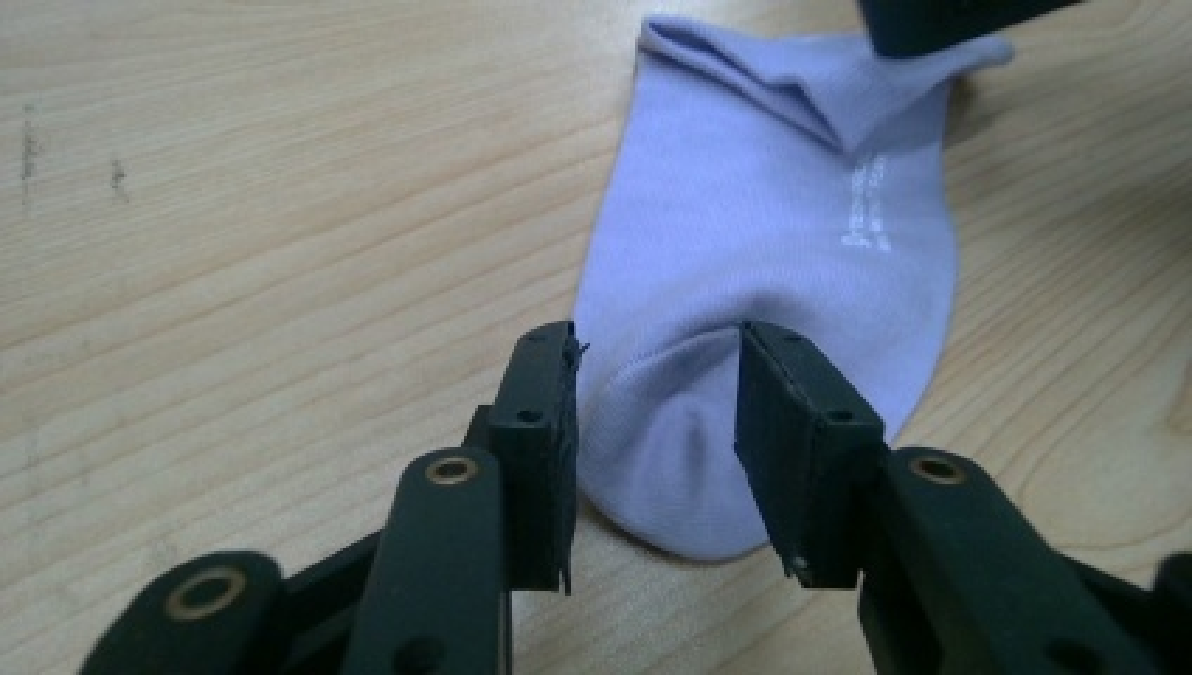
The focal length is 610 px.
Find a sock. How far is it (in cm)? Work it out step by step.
Location: (777, 223)
Endpoints: (590, 240), (946, 321)
Span in pixels = √((946 - 590)² + (321 - 240)²) = 365 px
Real span ≈ 8.2 cm
Distance = focal length × real span / span in pixels = 610 × 8.2 / 365 = 13.7 cm
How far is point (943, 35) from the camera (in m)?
0.124
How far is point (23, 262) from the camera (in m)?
0.143
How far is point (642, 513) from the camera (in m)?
0.098
